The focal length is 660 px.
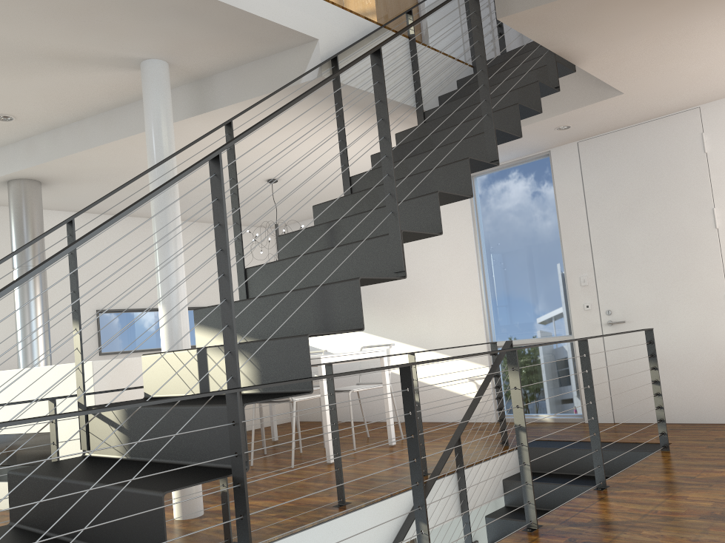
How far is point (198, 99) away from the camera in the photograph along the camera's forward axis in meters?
3.84

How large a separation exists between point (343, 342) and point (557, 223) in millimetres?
2572

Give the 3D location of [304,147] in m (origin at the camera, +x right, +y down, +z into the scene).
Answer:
(-0.41, -0.87, 4.65)

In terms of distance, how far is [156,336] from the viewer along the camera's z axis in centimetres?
633

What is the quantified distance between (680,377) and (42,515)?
4204 mm

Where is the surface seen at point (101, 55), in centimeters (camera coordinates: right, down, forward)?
(-136, -112, 343)

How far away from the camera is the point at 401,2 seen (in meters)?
4.26

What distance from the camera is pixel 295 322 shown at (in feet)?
7.43

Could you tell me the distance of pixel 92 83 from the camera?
374 centimetres

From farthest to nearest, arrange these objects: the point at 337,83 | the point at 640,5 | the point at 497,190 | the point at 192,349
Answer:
1. the point at 497,190
2. the point at 337,83
3. the point at 640,5
4. the point at 192,349

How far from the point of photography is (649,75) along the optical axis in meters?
3.93

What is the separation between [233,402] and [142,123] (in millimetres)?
2905

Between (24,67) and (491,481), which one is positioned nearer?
(24,67)

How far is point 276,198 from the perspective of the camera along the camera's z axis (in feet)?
20.0

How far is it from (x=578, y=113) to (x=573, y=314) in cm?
158

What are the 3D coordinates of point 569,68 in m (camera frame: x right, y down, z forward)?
(1.12, -1.10, 3.59)

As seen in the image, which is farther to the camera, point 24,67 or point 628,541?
point 24,67

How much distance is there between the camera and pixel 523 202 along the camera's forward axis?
557 cm

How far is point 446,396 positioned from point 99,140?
3604 mm

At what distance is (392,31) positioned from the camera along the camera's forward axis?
4007 millimetres

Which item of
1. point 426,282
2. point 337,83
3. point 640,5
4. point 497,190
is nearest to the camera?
point 640,5

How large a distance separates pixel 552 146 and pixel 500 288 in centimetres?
127

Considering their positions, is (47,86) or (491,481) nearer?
(47,86)
